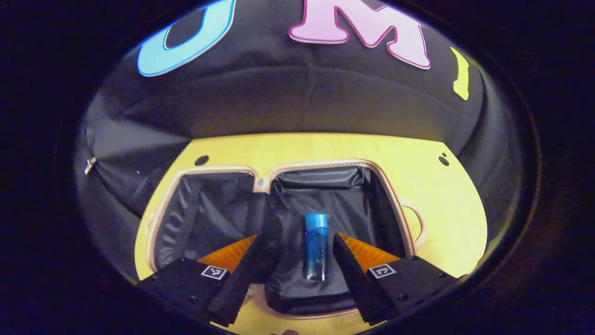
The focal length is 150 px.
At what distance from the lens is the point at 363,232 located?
0.800 ft

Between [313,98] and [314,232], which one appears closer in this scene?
[314,232]

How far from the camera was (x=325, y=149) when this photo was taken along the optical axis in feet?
1.450

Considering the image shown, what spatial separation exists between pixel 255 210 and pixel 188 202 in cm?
17.3

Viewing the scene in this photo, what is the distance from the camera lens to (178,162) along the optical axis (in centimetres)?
43.5

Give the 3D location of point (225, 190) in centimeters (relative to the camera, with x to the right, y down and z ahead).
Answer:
(-14.9, 4.6, 27.2)

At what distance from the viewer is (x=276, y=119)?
41.4 cm

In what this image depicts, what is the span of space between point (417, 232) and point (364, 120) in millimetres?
383

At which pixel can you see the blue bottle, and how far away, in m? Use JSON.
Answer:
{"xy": [315, 246], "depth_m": 0.212}

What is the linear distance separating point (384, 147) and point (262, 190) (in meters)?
0.411

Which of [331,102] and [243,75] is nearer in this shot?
[243,75]

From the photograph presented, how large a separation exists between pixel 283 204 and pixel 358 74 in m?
0.366

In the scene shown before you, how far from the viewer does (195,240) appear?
0.198m

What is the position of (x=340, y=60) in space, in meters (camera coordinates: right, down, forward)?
(0.085, -0.264, 0.227)

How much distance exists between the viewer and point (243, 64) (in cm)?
22.2

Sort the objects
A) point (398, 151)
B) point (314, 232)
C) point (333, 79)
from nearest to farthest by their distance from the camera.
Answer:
point (314, 232) → point (333, 79) → point (398, 151)

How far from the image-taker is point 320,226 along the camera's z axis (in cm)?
23.5

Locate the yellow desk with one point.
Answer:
(455,204)

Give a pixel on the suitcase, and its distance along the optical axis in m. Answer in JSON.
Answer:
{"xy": [325, 164], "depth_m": 0.292}

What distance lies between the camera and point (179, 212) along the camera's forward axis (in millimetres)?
234
